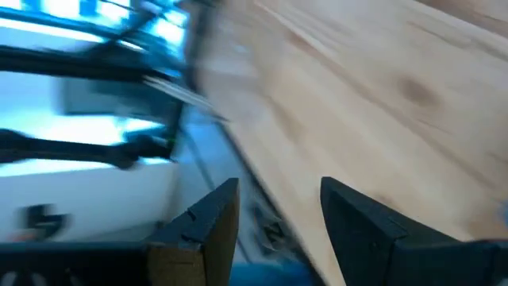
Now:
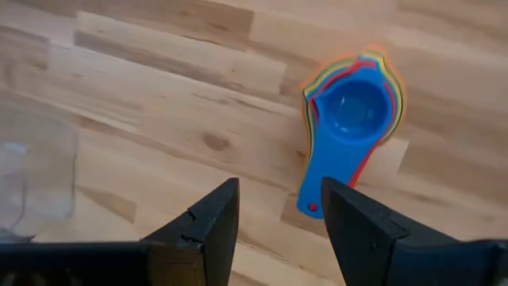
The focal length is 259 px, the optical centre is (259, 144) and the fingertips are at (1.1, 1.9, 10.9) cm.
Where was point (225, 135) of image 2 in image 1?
[437, 89]
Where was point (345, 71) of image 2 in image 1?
out of view
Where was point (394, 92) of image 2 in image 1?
out of view
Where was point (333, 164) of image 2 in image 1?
out of view
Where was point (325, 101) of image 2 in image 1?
out of view
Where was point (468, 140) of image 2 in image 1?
out of view
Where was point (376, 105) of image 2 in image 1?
out of view
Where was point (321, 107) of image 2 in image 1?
out of view
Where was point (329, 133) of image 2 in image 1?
out of view
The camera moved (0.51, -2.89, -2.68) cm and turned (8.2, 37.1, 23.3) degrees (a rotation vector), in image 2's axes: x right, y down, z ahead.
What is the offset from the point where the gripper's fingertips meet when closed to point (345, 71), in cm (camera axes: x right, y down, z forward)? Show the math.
Same point in image 1: out of view, so can't triangulate
Depth ≈ 20.3 cm
Right of the camera = (x − centre x) × depth ÷ focal length = (345 − 259) × 20.3 ÷ 259 = 6.7 cm
Down from the camera = (y − centre y) × depth ÷ focal length = (71 − 144) × 20.3 ÷ 259 = -5.7 cm
From the fingertips = (right, down, depth) − fingertips = (6.7, -5.7, 20.3) − (1.1, 1.9, 10.9) = (5.6, -7.6, 9.4) cm
Would the fingertips close on that exact spot? no
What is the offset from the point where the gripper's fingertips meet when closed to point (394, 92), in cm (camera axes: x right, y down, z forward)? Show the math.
Same point in image 1: out of view, so can't triangulate
Depth ≈ 19.8 cm
Right of the camera = (x − centre x) × depth ÷ focal length = (394 − 259) × 19.8 ÷ 259 = 10.3 cm
Down from the camera = (y − centre y) × depth ÷ focal length = (92 − 144) × 19.8 ÷ 259 = -4.0 cm
From the fingertips = (right, down, depth) − fingertips = (10.3, -4.0, 19.8) − (1.1, 1.9, 10.9) = (9.2, -5.9, 8.9) cm
Would the fingertips close on that exact spot? no
